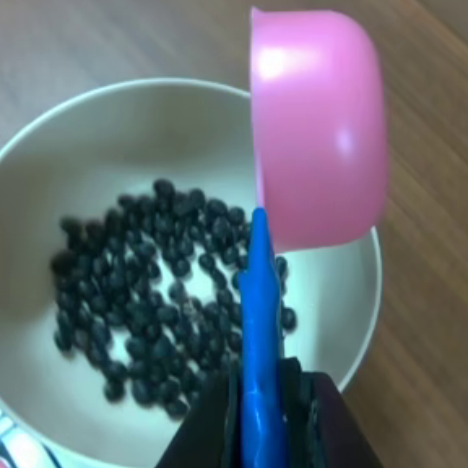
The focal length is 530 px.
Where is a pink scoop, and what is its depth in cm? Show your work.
Pixel: (317, 93)
Opposite edges: (254, 131), (384, 123)
Size in the image = √((384 − 254)² + (131 − 123)²) = 130 px
Physical size ≈ 3.1 cm
Depth = focal length × physical size ÷ size in the image = 530 × 3.1 ÷ 130 = 12.6 cm
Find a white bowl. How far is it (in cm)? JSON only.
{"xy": [140, 132], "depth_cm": 26.3}
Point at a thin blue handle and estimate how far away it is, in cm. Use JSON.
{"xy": [264, 433], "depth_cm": 7.5}
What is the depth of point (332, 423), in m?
0.07
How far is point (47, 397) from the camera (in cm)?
21.1
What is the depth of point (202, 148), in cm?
27.7
